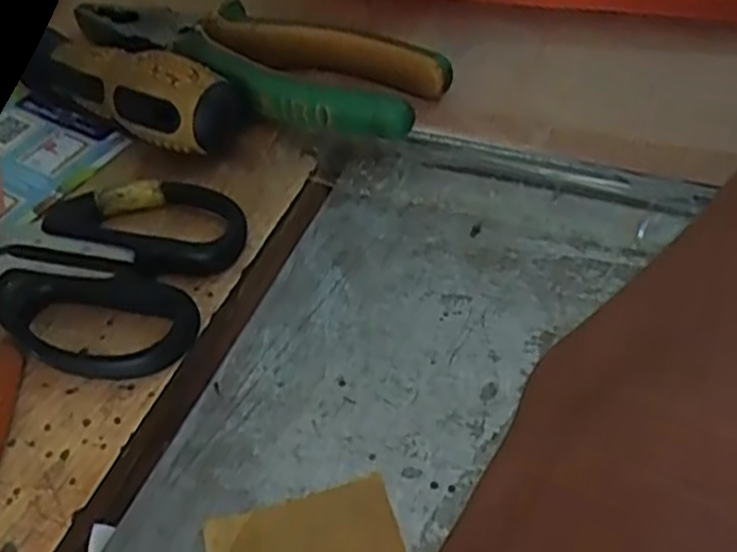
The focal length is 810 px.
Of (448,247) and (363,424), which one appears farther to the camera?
(448,247)

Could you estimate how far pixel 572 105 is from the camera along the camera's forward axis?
0.288m

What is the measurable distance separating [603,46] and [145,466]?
23.1 cm

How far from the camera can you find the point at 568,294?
247mm

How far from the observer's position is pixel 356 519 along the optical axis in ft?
0.676

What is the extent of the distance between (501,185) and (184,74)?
4.61 inches

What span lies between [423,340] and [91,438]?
98mm

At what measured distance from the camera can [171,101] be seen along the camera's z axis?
0.280 m

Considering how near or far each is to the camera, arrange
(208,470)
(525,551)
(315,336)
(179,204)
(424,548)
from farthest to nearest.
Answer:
(179,204) → (315,336) → (208,470) → (424,548) → (525,551)

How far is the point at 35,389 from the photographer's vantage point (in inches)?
9.37

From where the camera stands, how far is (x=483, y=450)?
0.706 feet

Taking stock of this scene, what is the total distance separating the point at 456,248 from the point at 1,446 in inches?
5.83

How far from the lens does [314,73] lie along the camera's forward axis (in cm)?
32.9

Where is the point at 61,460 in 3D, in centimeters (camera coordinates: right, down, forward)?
(-8.4, 5.1, 22.2)

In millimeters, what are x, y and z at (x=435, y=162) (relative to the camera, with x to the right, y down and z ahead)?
(24, -41, 290)

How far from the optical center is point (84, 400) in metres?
0.234

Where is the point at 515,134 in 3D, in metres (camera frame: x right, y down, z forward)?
(0.052, -0.050, 0.289)

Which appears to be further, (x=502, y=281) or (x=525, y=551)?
(x=502, y=281)

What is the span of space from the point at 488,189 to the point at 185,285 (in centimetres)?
10.7

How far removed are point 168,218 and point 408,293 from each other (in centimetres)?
9.1

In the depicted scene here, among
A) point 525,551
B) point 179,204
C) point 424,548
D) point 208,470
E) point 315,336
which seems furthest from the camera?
point 179,204

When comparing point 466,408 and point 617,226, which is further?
point 617,226

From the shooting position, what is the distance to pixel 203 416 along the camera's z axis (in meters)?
0.231
